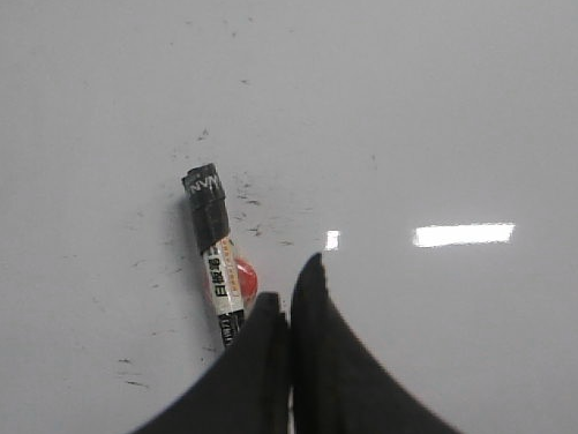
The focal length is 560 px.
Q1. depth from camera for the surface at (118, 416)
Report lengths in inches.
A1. Approximately 12.8 inches.

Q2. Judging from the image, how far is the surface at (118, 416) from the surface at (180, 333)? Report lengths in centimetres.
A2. About 5.7 centimetres, straight-line.

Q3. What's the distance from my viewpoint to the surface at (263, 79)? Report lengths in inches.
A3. Looks like 13.5 inches.

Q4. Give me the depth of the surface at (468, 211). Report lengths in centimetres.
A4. Looks like 33.5 centimetres.

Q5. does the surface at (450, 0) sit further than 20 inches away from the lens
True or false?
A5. false

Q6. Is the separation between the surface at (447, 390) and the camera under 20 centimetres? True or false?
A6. false

